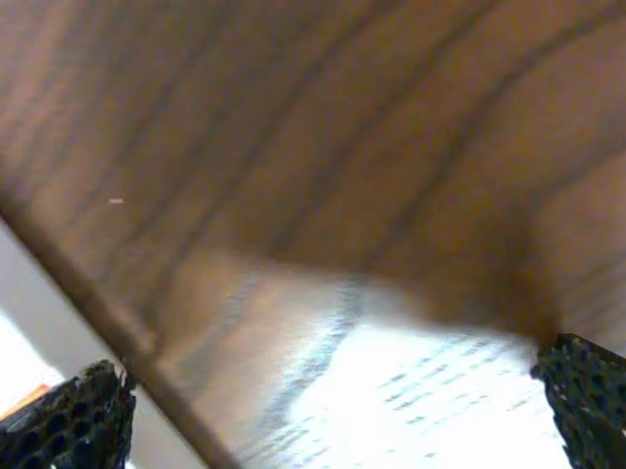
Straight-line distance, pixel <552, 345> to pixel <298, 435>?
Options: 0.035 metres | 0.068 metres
0.068 metres

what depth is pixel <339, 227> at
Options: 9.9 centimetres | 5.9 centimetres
9.9 centimetres

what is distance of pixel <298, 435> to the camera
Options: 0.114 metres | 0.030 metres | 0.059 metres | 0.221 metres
0.114 metres

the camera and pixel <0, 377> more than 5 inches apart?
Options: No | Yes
No

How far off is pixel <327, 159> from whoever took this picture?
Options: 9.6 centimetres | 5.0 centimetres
9.6 centimetres

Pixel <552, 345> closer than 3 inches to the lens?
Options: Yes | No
No

